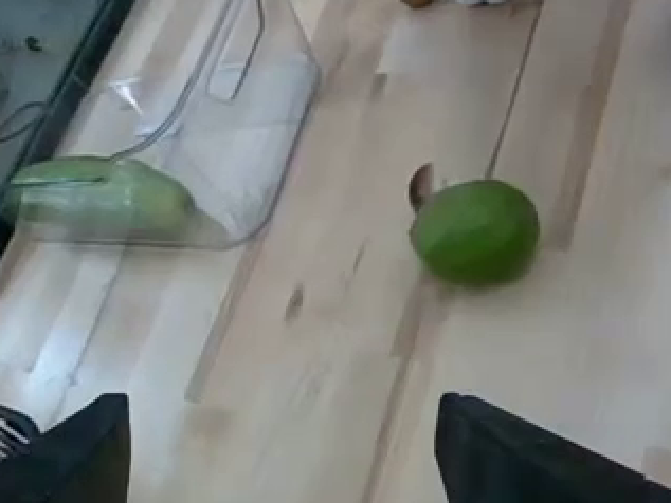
Q: Compute the depth of the green round fruit @ (475,229) in camera coordinates. Answer in a sentence.
A: The range from the camera to the green round fruit @ (475,229) is 11.9 inches.
Q: Depth to point (515,482), please. Answer in a sentence.
A: The distance between the lens and point (515,482) is 3.3 inches.
Q: is point (94,138) nearer to camera compared to point (663,20)
A: no
Q: Has point (85,354) got more than 30 inches of space between it and the camera?
A: no
Q: How far apart, point to point, are the green round fruit @ (475,229) and point (561,214)? Answer in a sentence.
A: Going straight from the green round fruit @ (475,229) to point (561,214) covers 2.1 inches.
Q: What distance is point (172,440) from the camera at? Answer in a sentence.
A: Looking through the camera, point (172,440) is about 14.0 inches away.
Q: Guess how far point (561,214) is from the lens. Answer in a sentence.
A: Point (561,214) has a depth from the camera of 13.1 inches.
Q: What distance is there between point (483,451) and point (85,354)? Answer in a sentence.
A: Measured point to point, point (483,451) and point (85,354) are 14.6 inches apart.
